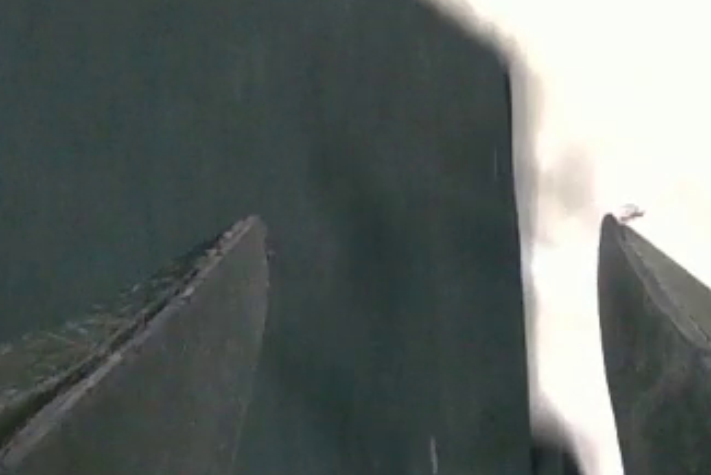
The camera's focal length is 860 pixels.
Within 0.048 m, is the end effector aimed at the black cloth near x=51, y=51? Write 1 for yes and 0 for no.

0

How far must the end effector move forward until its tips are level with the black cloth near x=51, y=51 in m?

0.064

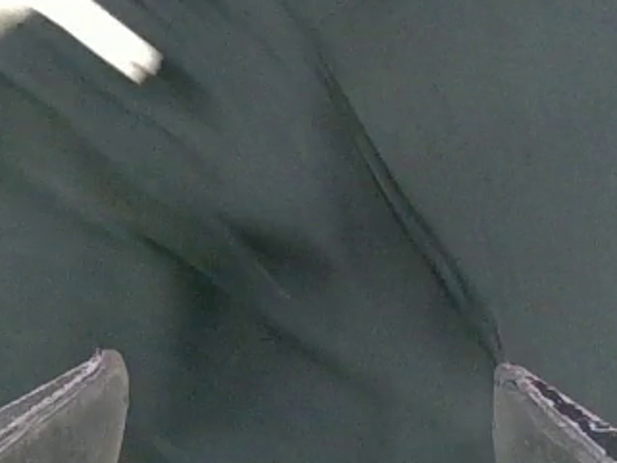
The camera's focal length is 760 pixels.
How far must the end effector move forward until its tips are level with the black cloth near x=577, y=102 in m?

0.204

